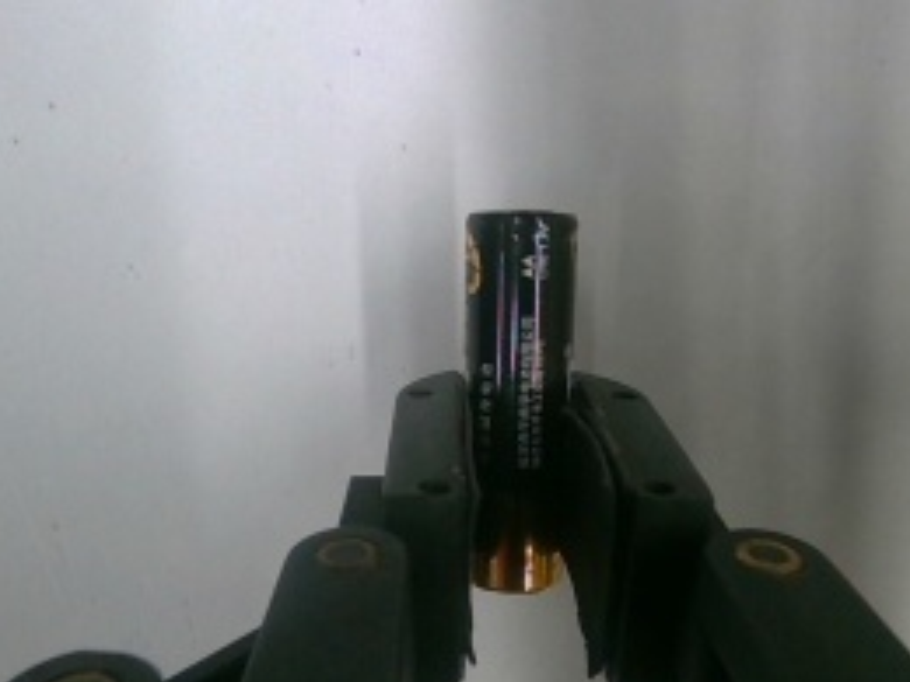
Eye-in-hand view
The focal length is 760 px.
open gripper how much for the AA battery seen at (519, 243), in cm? Measured across, the AA battery seen at (519, 243) comes to 1.1 centimetres.
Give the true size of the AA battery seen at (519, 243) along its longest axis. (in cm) The span of the AA battery seen at (519, 243) along its longest direction is 4.5 centimetres.
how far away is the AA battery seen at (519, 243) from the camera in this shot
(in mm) From the lens, the AA battery seen at (519, 243) is about 81 millimetres away.
